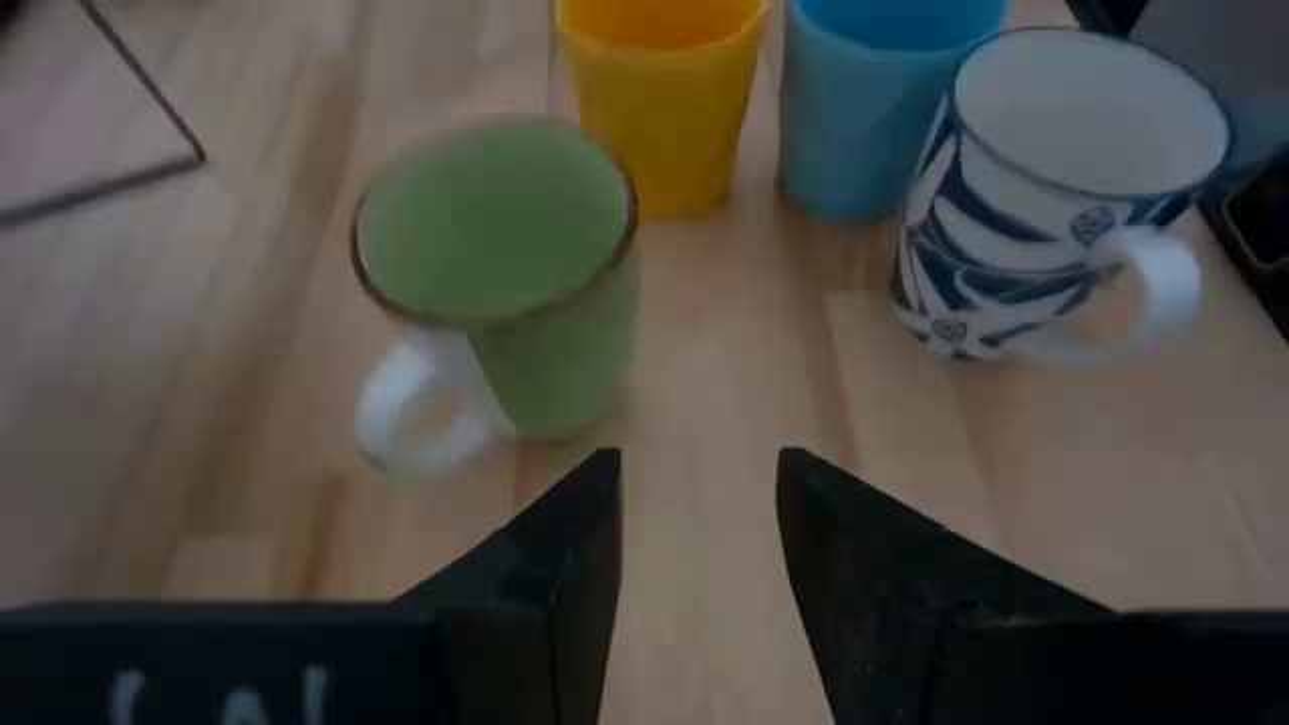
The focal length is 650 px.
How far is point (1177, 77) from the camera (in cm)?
21.4
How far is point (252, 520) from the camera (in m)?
0.256
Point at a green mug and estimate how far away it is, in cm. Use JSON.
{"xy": [494, 218], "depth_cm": 23.2}
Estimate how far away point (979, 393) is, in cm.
27.5
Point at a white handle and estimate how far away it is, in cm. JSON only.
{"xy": [1138, 248], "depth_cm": 19.1}
